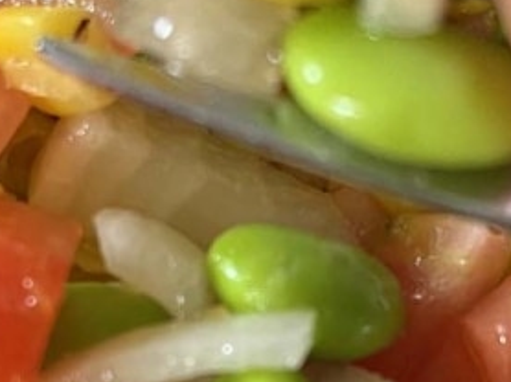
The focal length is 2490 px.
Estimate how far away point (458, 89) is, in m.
0.144
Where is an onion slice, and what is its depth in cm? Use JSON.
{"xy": [182, 353], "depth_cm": 14.7}
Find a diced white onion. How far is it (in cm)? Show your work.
Location: (170, 177)
Opposite edges: (41, 151), (340, 212)
Size in pixels = √((340 - 41)² + (212 - 151)²) = 305 px
Actual size ≈ 1.9 cm
Distance = focal length × actual size / size in pixels = 2490 × 1.9 / 305 = 15.5 cm
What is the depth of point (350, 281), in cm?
14.6
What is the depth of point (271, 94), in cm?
15.0
